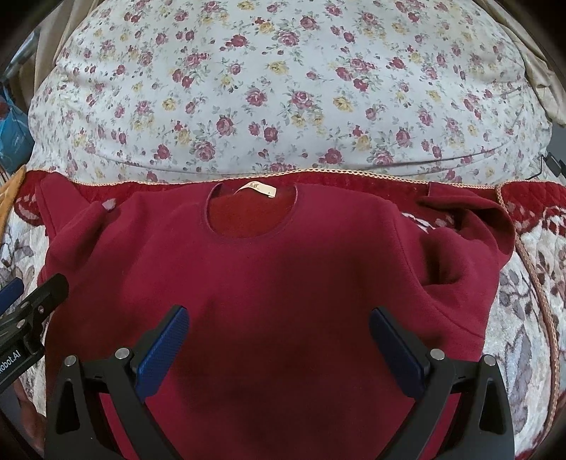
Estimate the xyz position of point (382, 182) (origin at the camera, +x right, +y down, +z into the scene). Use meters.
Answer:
(0.152, -0.091, 0.285)

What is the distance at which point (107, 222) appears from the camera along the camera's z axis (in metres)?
0.210

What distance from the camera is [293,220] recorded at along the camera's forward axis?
209 mm

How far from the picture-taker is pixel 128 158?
29.2 cm

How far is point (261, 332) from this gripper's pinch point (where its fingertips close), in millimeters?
28

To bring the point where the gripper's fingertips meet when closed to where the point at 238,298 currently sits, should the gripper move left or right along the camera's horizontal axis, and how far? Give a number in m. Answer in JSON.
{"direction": "left", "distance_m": 0.031}

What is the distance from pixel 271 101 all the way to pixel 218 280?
0.244 metres

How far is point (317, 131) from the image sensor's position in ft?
0.885

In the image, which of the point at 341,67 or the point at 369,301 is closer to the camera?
the point at 369,301

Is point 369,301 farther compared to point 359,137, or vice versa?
point 359,137

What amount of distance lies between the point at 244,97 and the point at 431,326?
32.9 centimetres

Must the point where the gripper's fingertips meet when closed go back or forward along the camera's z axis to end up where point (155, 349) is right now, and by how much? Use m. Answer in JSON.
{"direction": "back", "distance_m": 0.057}

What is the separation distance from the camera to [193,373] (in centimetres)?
11.5

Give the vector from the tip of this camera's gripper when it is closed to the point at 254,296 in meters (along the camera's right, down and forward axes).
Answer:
(-0.019, 0.003, 0.028)

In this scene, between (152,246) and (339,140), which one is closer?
(152,246)

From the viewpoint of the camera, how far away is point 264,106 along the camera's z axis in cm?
25.7

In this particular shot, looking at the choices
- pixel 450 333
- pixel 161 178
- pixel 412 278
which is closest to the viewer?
pixel 450 333

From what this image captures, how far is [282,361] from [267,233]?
115 millimetres

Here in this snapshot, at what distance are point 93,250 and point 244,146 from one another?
0.801ft

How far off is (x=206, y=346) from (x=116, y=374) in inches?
3.32

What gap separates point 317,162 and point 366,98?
0.413 feet

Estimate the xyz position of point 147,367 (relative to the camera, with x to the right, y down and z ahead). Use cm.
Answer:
(-5.1, 4.8, 6.2)

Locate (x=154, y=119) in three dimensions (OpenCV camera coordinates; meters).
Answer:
(-0.200, -0.201, 0.266)

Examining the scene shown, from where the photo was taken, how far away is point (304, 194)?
0.237 metres

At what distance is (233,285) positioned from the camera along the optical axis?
6.48 inches

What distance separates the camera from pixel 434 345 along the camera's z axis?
0.095 meters

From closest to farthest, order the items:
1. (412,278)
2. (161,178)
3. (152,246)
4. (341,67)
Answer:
(412,278), (152,246), (341,67), (161,178)
